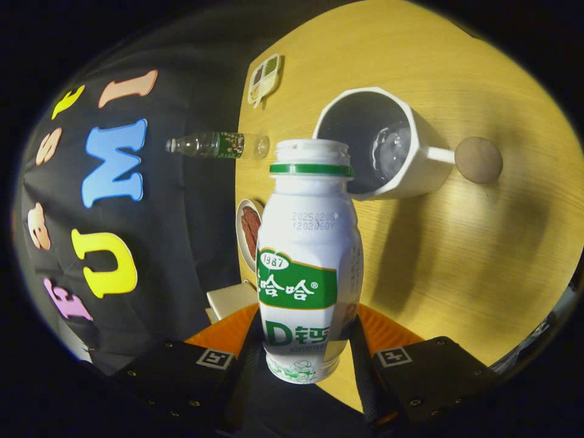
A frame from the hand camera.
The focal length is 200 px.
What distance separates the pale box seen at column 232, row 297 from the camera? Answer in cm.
49.4 cm
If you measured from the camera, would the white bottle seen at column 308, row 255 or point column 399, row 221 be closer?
the white bottle seen at column 308, row 255
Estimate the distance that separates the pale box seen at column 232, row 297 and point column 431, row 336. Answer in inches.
19.1 in
